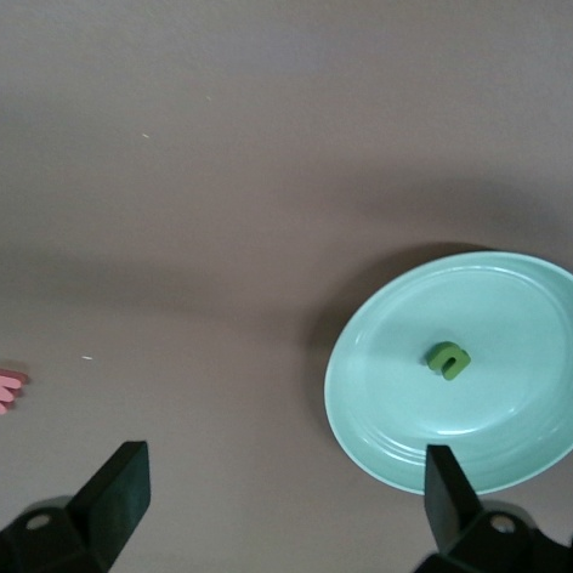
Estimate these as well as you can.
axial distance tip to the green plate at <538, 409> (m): 0.178
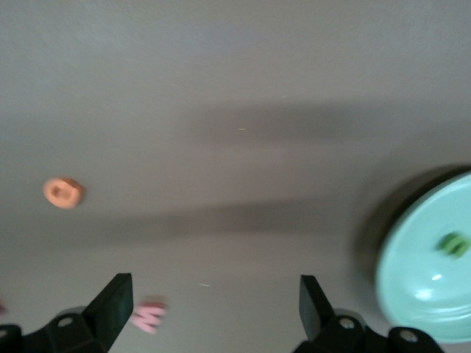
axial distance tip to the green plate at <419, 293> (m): 0.130
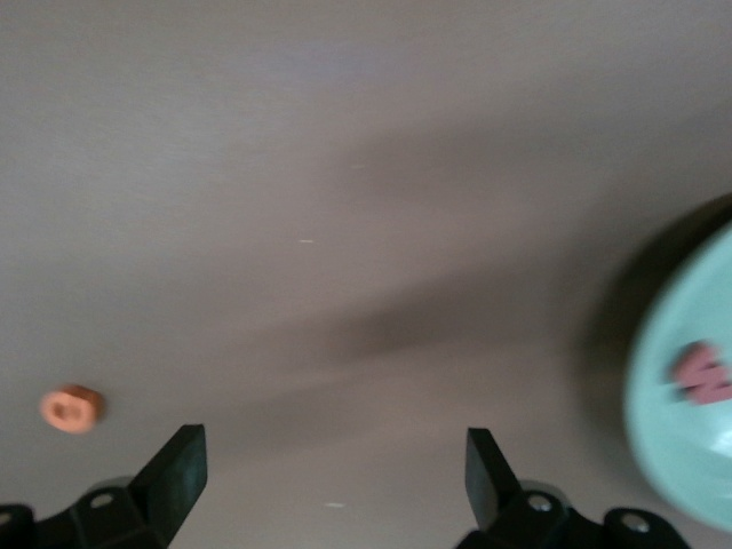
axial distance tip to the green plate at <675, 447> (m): 0.066
